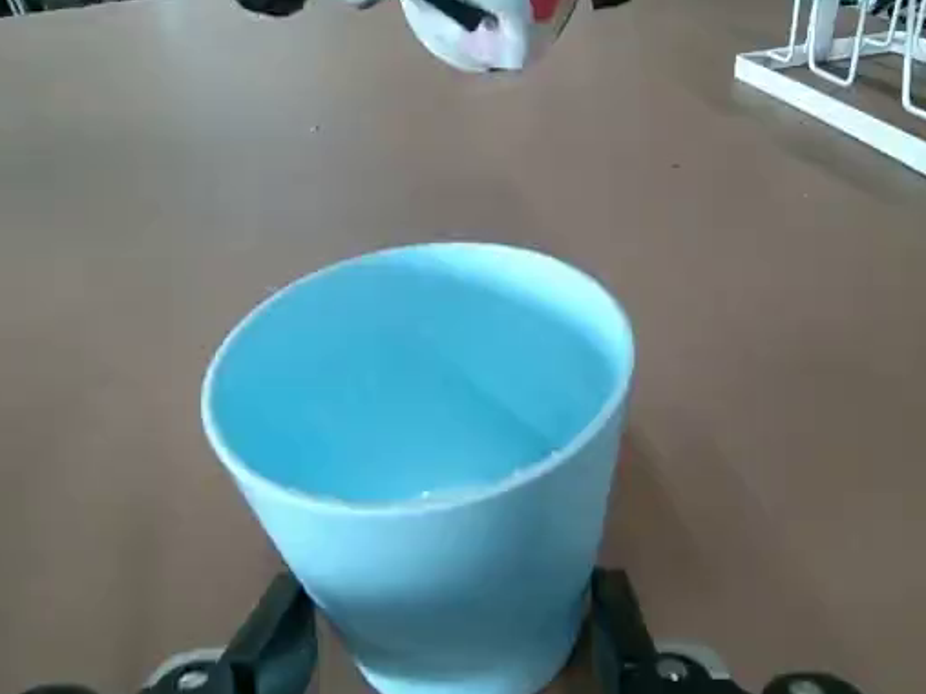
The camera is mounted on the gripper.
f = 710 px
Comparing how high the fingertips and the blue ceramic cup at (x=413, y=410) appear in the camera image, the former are lower.
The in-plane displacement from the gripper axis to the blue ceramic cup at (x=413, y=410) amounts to 1.1 centimetres left and 3.7 centimetres up.
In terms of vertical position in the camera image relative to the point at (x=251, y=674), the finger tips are further up.
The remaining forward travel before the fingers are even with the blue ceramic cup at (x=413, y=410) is 2.1 centimetres.
